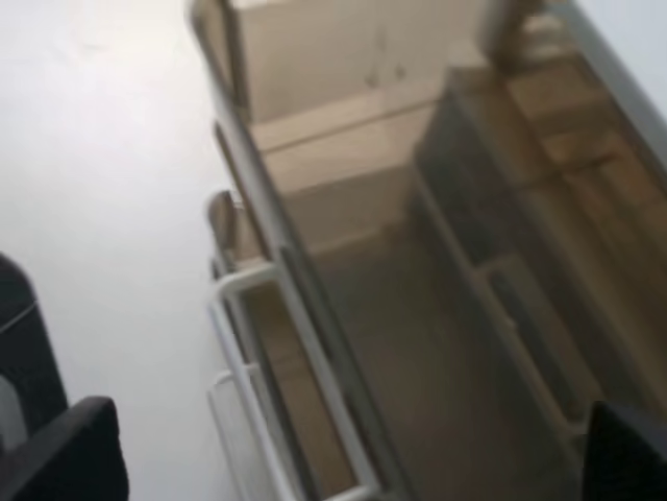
**Question:** Does the camera see the surface at 105,388 from a shorter distance than the surface at 199,173? (yes/no)
**Answer:** yes

**Question:** Could you estimate how far the surface at 105,286 is from the camera? (Unit: centimetres) Just the number.
**Answer:** 42.2

**Question:** How far off is the surface at 127,426 from whoever took this picture? (Unit: centimetres) Just the number.
**Answer:** 38.4

**Question:** Need depth of the surface at 201,189 from the camera. (Unit: centimetres) Just the number.
**Answer:** 45.7

**Question:** In terms of depth, which comes first from the camera: the surface at 73,428 or the surface at 162,381?
**Answer:** surface at 73,428

